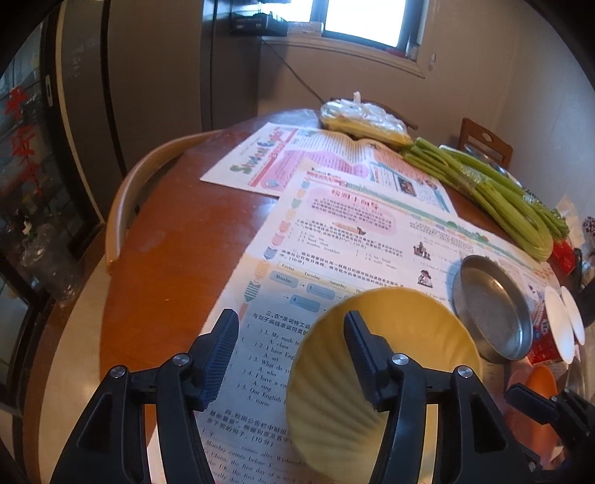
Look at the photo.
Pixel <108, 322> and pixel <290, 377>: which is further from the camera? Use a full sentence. Between pixel <108, 322> and pixel <290, 377>, the more distant from the lens is pixel <108, 322>.
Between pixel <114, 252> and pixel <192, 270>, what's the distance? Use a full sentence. The distance of pixel <114, 252> from pixel <192, 270> is about 16.3cm.
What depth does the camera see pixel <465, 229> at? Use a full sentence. Relative to the camera, pixel <465, 229> sits at a depth of 27.4cm.
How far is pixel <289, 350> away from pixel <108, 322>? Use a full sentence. Measured point to point, pixel <289, 350> and pixel <108, 322> are 14.7cm apart.
